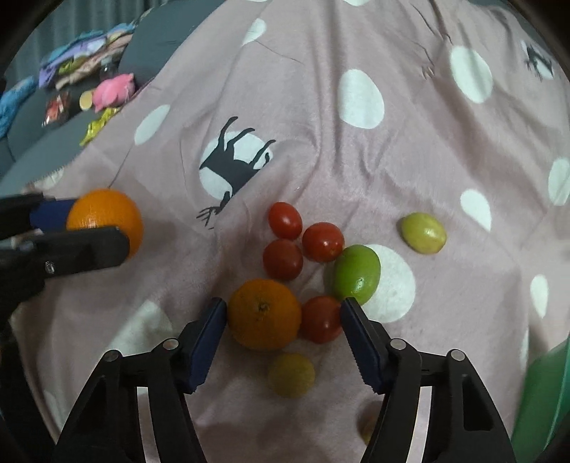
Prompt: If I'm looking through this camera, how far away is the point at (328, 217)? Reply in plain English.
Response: The point at (328, 217) lies at roughly 193 millimetres from the camera.

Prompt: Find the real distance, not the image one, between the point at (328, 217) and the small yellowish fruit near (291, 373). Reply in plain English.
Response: The distance separating the point at (328, 217) and the small yellowish fruit near (291, 373) is roughly 135 millimetres.

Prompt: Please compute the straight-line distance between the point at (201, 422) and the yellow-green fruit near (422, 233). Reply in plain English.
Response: The straight-line distance between the point at (201, 422) and the yellow-green fruit near (422, 233) is 214 millimetres.

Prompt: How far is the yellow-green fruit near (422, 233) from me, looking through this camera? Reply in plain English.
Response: In this image, the depth of the yellow-green fruit near (422, 233) is roughly 164 millimetres.

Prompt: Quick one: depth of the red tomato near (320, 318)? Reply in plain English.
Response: Measured from the camera, the red tomato near (320, 318) is 118 millimetres away.

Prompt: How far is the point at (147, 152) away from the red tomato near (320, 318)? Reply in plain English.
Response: Measured in 3D, the distance from the point at (147, 152) to the red tomato near (320, 318) is 254 millimetres.

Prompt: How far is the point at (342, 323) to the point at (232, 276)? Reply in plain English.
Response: Going straight from the point at (342, 323) to the point at (232, 276) covers 76 millimetres.

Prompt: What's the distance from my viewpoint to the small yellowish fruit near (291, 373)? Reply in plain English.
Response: Along the camera's viewing axis, the small yellowish fruit near (291, 373) is 101 millimetres out.

